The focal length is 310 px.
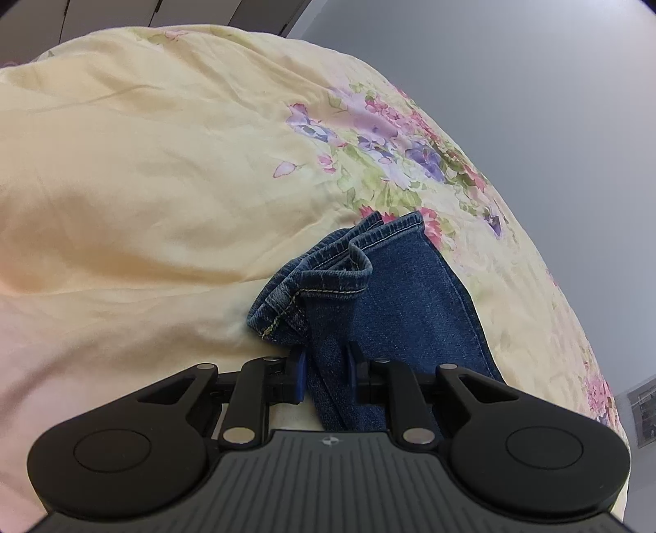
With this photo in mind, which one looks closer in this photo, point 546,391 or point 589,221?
point 546,391

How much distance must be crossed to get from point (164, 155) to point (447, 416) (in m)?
0.196

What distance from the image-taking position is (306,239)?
0.716 feet

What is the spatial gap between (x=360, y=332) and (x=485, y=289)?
0.226m

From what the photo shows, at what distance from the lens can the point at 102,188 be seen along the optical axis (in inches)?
4.76

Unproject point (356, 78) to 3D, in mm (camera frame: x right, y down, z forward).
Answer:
(49, -346, 462)

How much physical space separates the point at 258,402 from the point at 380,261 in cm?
14.6

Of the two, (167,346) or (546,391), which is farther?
(546,391)

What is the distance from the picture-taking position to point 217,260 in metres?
0.165

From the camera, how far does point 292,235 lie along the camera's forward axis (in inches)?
8.34

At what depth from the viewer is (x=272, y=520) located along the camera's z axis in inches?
1.48

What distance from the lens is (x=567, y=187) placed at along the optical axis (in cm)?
129.8

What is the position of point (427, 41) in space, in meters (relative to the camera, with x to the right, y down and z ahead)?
(0.645, -1.516, 1.496)

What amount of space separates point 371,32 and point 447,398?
94.83 inches

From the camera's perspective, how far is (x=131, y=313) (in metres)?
0.112

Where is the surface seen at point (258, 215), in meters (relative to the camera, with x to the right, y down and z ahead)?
(-0.045, -0.037, 0.190)

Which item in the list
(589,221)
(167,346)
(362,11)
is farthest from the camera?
(362,11)

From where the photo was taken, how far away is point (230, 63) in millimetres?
248

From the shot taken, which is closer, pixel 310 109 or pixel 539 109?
pixel 310 109

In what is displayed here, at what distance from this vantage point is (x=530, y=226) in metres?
1.499

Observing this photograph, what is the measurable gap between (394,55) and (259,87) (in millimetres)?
1968

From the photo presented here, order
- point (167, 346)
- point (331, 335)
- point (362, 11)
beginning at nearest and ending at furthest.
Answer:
point (167, 346) → point (331, 335) → point (362, 11)

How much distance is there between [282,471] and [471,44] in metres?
2.146
